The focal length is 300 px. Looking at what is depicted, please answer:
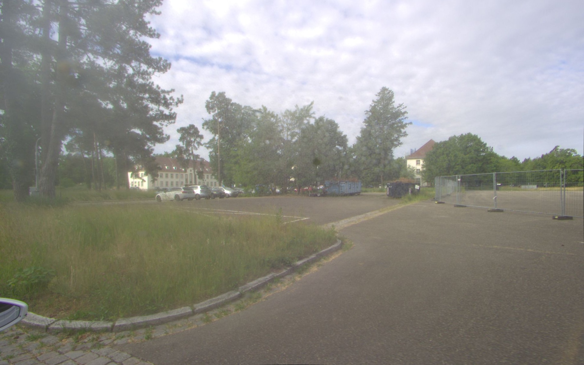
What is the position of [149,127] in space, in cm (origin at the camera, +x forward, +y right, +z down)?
(2001, -956, -389)

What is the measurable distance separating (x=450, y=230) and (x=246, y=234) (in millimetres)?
7079

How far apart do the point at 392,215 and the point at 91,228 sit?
12460 mm

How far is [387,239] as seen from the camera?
8.44 m

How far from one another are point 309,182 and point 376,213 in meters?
17.4

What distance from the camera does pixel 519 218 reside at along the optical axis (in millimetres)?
12932

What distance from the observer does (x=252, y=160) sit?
35580mm

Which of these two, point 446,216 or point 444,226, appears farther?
point 446,216

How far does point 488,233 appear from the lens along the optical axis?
358 inches

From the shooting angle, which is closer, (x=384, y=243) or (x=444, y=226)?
(x=384, y=243)

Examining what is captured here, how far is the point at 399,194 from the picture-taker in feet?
99.4

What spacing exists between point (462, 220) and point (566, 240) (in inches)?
175

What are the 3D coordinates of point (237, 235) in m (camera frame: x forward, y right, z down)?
(6.84, -1.27, 1.05)

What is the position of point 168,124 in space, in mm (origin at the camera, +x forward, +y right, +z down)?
(22725, -9467, -4667)

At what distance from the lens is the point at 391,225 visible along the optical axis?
11.1m

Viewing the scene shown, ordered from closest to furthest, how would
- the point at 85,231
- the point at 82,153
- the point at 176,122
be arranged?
the point at 85,231
the point at 176,122
the point at 82,153

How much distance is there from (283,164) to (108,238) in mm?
25860

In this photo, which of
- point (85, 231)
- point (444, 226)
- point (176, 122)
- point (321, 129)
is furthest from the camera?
point (321, 129)

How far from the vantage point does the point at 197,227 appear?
6.95 m

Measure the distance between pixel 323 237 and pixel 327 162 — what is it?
25.7 m

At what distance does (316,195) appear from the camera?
109 feet

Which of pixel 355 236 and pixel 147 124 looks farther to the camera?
pixel 147 124

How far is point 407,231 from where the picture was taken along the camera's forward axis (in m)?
9.80
